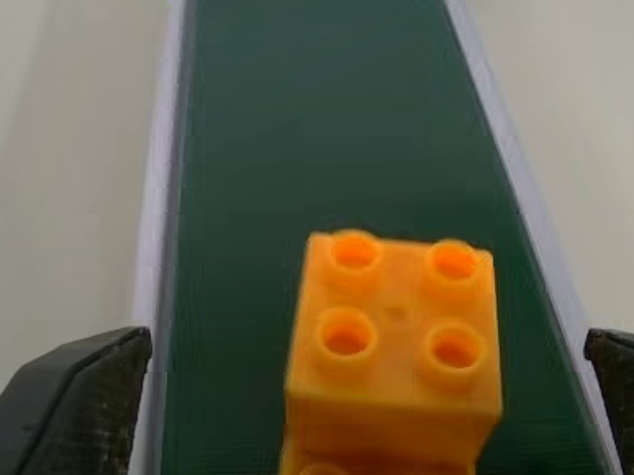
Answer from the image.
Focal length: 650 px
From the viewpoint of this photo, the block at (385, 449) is 3.3 in away.
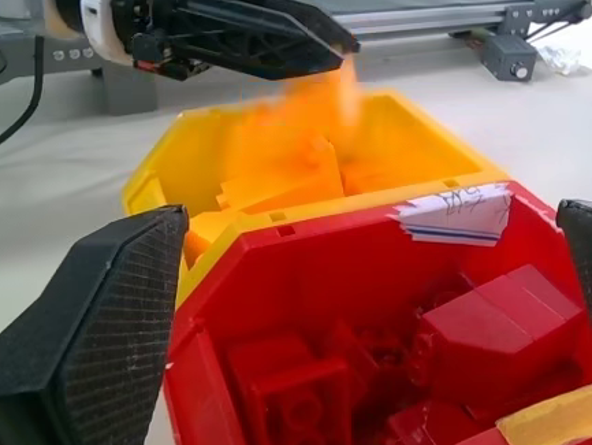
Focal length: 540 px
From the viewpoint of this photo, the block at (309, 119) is 12.5 in away.
